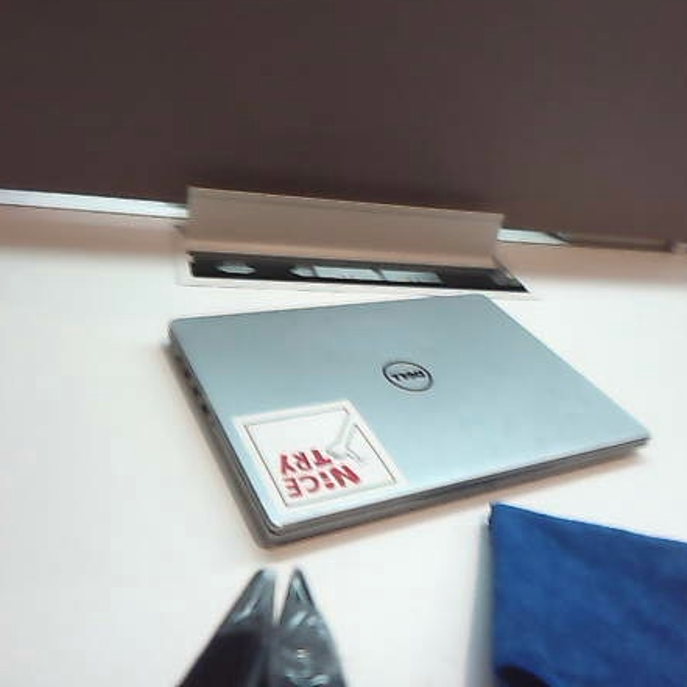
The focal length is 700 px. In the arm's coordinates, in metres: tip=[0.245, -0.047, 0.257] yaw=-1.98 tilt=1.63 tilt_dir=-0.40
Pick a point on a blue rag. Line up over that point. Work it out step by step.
Blue rag: at (600, 605)
Going straight down, the gripper lands: below the picture
Gap right in the picture ≈ 0.189 m
Gap up in the picture ≈ 0.225 m
Picture right, in the arm's axes = (cos(yaw), sin(yaw)) = (cos(-1.98), sin(-1.98)) = (-0.398, -0.917)
Picture up, in the arm's axes = (-sin(yaw), cos(yaw)) = (0.917, -0.398)
Move = gap right × picture right + gap up × picture up = 0.189 × (-0.398, -0.917) + 0.225 × (0.917, -0.398) = (0.131, -0.263) m
Target = tip + move = (0.245, -0.047) + (0.131, -0.263) = (0.376, -0.310) m
Distance to move = √(0.131² + (-0.263)²) = 0.294 m
Already lined up (within 0.02 m)? 0.294 ≥ 0.02, so no
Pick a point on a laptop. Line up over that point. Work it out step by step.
Laptop: at (357, 413)
Going straight down, the gripper lands: below the picture
Gap right in the picture ≈ 0.048 m
Gap up in the picture ≈ 0.357 m
Picture right, in the arm's axes = (cos(yaw), sin(yaw)) = (cos(-1.98), sin(-1.98)) = (-0.398, -0.917)
Picture up, in the arm's axes = (-sin(yaw), cos(yaw)) = (0.917, -0.398)
Move = gap right × picture right + gap up × picture up = 0.048 × (-0.398, -0.917) + 0.357 × (0.917, -0.398) = (0.308, -0.186) m
Target = tip + move = (0.245, -0.047) + (0.308, -0.186) = (0.553, -0.233) m
Distance to move = √(0.308² + (-0.186)²) = 0.360 m
Already lined up (within 0.02 m)? 0.360 ≥ 0.02, so no
